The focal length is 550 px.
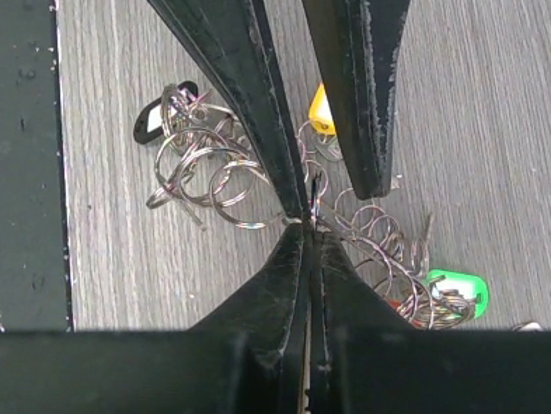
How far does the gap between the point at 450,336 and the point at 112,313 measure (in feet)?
0.86

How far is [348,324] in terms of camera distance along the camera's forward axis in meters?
0.08

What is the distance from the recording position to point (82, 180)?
282 mm

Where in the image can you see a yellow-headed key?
[321, 107]

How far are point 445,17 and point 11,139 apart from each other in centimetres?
23.9

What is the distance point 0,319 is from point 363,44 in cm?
24.1

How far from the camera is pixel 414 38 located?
0.30 meters

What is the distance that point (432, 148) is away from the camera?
0.29 meters

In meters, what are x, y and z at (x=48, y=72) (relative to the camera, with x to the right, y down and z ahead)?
(-0.115, -0.069, 0.286)

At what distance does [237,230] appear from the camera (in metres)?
0.28

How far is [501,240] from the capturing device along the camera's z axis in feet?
0.95

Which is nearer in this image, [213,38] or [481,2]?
[213,38]

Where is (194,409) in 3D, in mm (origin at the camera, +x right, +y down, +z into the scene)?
(-5, 12, 33)

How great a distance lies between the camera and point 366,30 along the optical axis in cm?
10.2

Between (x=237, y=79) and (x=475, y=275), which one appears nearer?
(x=237, y=79)

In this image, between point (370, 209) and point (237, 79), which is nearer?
point (237, 79)

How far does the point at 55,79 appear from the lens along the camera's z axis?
28.6 centimetres
